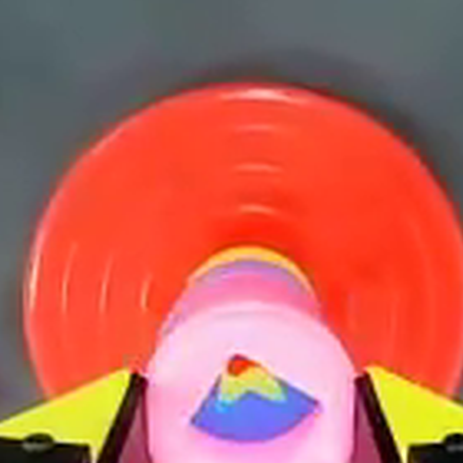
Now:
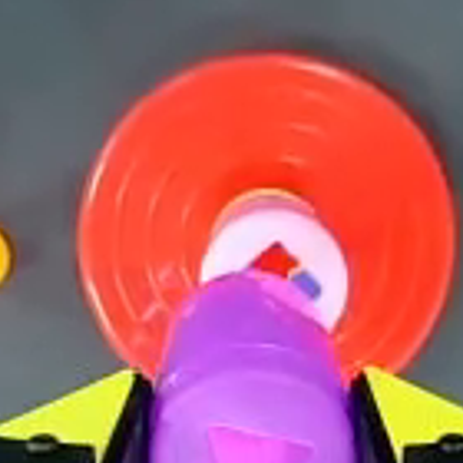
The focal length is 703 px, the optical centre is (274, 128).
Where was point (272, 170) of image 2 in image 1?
[231, 220]
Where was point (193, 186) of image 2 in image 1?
[145, 263]
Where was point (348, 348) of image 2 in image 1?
hidden
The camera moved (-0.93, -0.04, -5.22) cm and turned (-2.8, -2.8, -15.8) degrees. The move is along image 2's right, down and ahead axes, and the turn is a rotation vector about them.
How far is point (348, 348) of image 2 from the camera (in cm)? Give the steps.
In image 1: hidden, so can't triangulate
Depth by eye ≈ 29.8 cm
